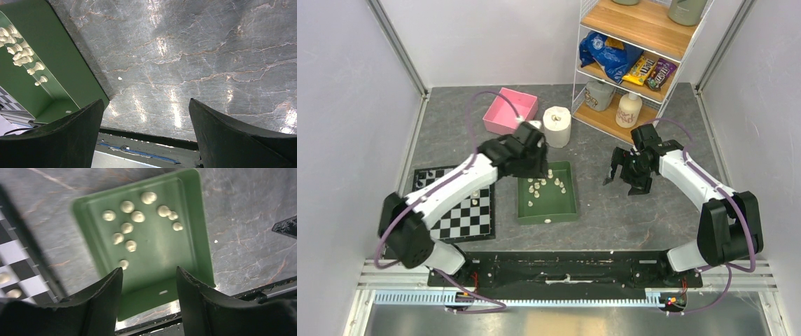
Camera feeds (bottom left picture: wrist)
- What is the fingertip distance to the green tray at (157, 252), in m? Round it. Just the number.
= 0.15
